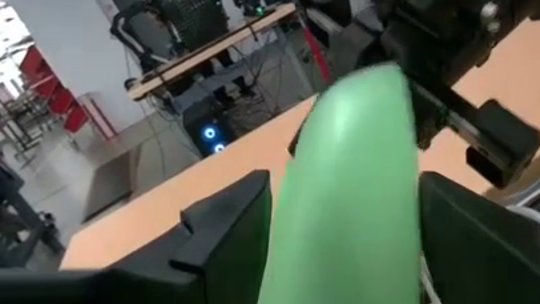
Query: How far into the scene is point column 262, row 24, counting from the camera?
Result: About 2829 millimetres
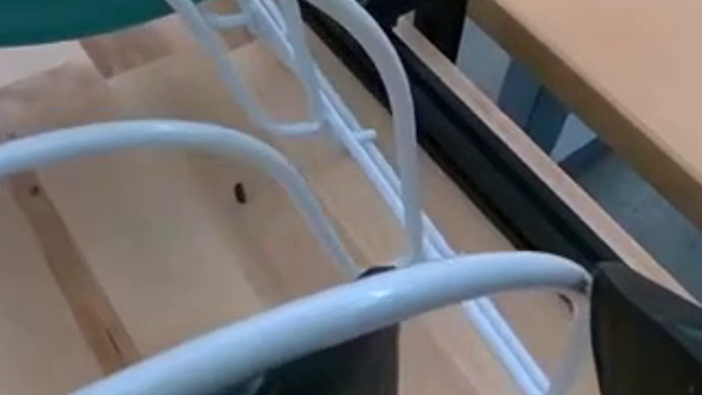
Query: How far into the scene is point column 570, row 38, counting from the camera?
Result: About 350 millimetres
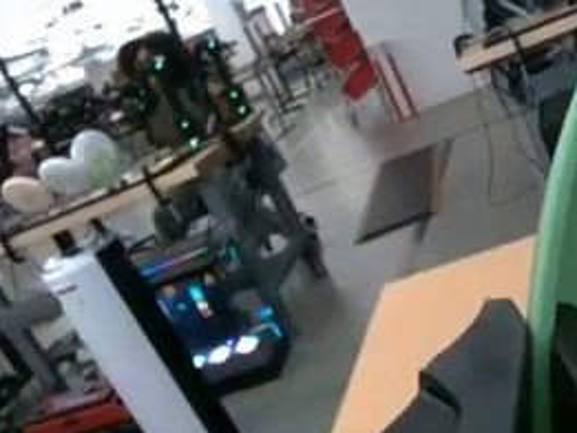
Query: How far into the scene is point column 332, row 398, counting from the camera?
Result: About 2487 millimetres
